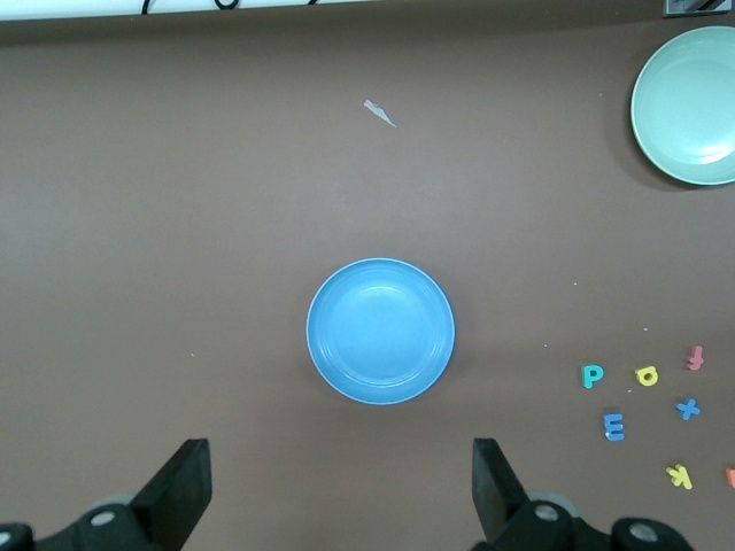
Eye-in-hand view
Q1. Looking down from my wrist, is the blue plate @ (381, 321) off to my left? Reply YES or NO.
A1. NO.

Q2. Tell me how far into the scene the blue plate @ (381, 321) sits, measured from the camera. [centimeters]
A2. 61.0

